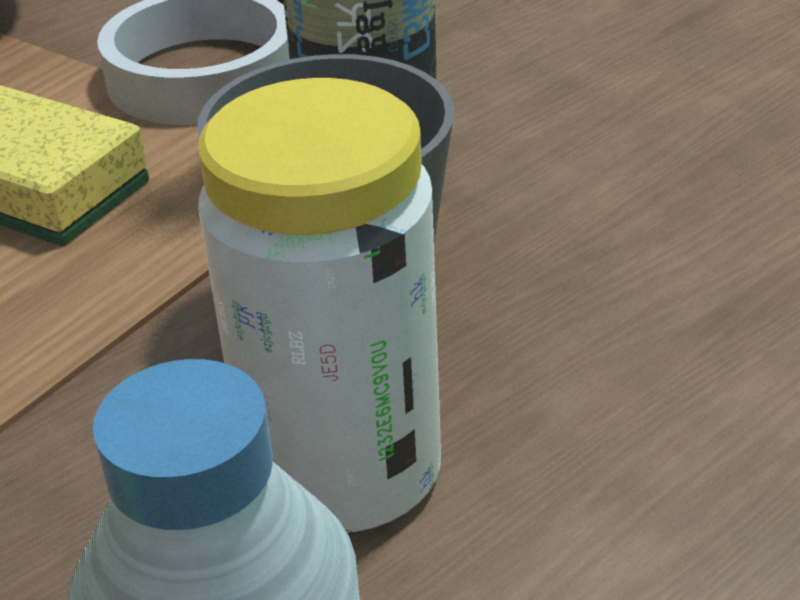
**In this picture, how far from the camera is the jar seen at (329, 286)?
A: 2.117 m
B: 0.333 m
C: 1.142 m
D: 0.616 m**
B

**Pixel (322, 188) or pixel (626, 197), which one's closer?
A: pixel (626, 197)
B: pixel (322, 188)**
B

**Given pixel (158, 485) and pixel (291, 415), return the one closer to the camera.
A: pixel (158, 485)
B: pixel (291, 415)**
A

